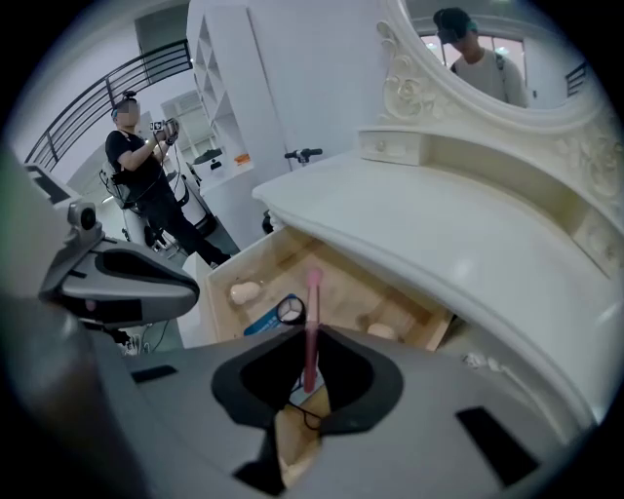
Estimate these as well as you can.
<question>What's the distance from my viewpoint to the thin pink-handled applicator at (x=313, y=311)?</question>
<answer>0.128 m</answer>
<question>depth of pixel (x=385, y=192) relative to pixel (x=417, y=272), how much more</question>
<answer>0.100 m</answer>
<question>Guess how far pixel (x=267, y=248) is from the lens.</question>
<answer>0.301 m</answer>
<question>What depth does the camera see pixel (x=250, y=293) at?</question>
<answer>0.269 m</answer>
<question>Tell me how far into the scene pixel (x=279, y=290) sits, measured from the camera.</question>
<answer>0.285 m</answer>
